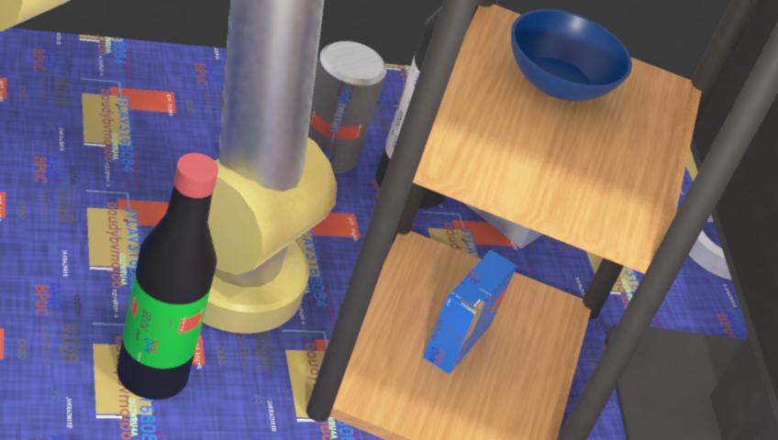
[INFO] true width of the bottle at x=171, y=288: 59 mm
[INFO] Euclidean the can at x=345, y=101–the bottle at x=171, y=288: 351 mm
